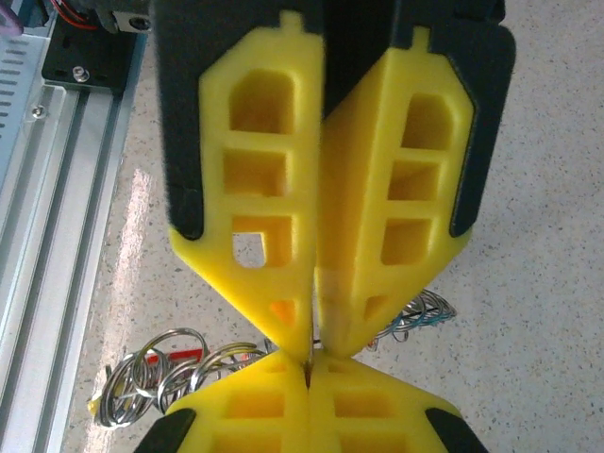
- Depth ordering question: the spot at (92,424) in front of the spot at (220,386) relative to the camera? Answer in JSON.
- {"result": false}
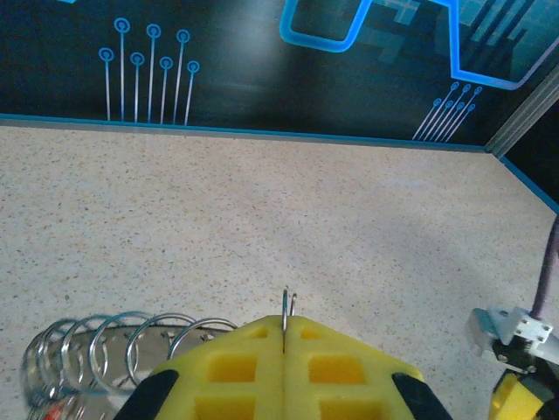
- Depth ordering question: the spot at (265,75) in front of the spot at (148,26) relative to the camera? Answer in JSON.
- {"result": false}
